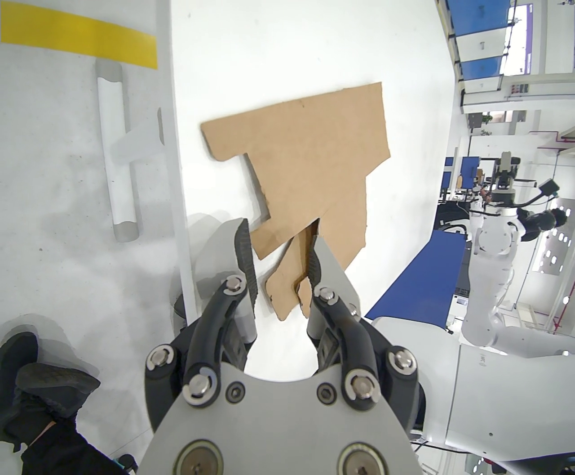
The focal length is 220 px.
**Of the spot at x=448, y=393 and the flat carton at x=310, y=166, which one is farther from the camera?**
The spot at x=448, y=393, by depth.

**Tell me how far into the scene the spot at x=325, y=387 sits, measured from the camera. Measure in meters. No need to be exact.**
It's 0.06 m away.

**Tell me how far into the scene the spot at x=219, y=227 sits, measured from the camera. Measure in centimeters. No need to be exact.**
It's roughly 11 cm from the lens.

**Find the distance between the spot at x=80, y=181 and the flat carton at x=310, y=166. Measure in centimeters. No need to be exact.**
They're about 68 cm apart.

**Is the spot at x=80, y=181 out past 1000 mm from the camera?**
nope

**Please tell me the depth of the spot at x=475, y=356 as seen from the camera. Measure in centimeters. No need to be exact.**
Looks like 42 cm.

